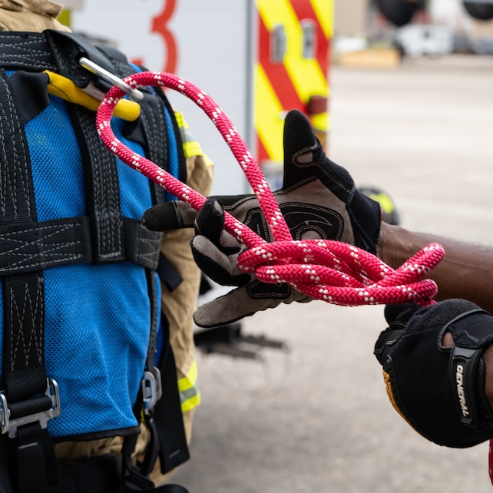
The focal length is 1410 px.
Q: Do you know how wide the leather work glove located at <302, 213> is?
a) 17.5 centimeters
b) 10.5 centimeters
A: b
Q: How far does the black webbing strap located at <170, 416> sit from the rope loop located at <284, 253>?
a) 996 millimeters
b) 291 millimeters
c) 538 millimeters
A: b
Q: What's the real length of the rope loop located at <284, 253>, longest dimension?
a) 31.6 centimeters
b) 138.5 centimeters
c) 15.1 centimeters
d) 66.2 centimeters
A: a
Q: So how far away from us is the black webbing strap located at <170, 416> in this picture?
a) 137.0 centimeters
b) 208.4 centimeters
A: a
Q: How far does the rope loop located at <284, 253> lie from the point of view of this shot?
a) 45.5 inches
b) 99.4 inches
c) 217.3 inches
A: a
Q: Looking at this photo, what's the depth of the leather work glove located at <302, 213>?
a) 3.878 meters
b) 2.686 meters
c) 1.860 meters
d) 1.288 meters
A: d
